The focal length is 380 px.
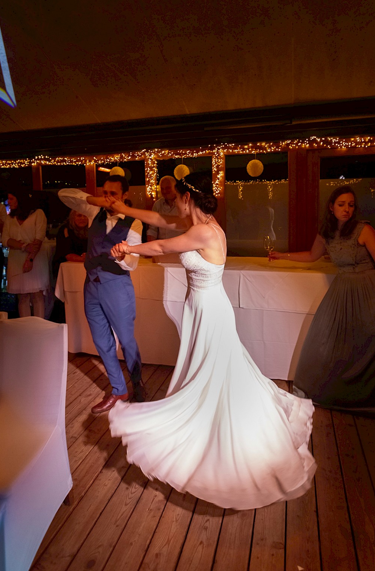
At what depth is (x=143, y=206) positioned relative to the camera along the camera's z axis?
5.68 m

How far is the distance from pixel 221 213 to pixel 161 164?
1.17 m

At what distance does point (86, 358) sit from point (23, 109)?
241 cm

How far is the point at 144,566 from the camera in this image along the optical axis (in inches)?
60.3

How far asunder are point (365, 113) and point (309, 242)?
211 centimetres

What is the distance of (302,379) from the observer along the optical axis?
3.03 meters

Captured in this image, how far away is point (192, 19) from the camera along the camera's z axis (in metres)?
2.27

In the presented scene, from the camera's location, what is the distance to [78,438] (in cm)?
248

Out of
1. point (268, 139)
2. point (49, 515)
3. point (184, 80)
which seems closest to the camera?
point (49, 515)

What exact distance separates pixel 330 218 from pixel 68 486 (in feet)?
7.99

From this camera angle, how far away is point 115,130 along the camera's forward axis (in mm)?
3325

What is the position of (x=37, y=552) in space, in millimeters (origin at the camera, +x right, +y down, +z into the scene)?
(-639, 1136, 1618)

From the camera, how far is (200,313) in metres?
2.17

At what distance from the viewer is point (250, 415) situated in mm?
2023

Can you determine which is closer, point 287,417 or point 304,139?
point 287,417

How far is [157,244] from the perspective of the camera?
215 centimetres

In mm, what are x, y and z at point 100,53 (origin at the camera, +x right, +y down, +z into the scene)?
(-577, -1545, 2536)

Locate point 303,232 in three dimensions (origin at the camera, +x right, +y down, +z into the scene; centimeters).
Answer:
(147, -67, 483)

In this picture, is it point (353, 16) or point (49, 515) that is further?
point (353, 16)

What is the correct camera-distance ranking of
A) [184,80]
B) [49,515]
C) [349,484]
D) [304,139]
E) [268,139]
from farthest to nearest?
[304,139]
[268,139]
[184,80]
[349,484]
[49,515]

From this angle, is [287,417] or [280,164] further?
[280,164]

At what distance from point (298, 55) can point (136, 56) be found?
106 centimetres

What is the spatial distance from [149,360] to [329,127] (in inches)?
104
